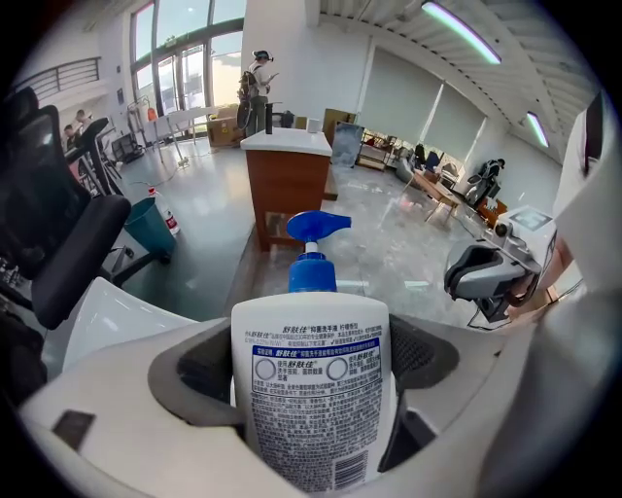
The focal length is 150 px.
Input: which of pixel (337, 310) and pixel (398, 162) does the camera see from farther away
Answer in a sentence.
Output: Between pixel (398, 162) and pixel (337, 310), the one that lies farther from the camera is pixel (398, 162).
